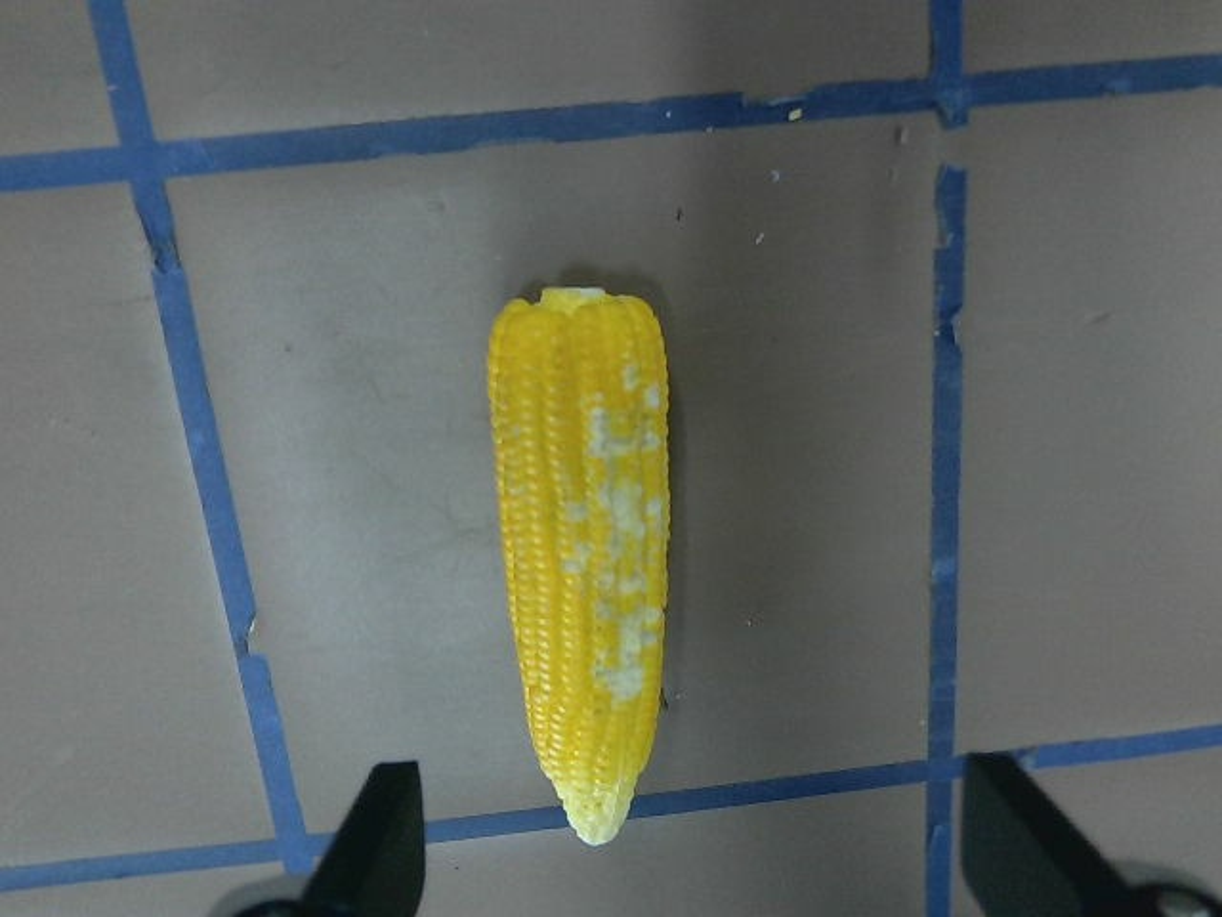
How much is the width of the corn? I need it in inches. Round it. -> It measures about 2 inches.
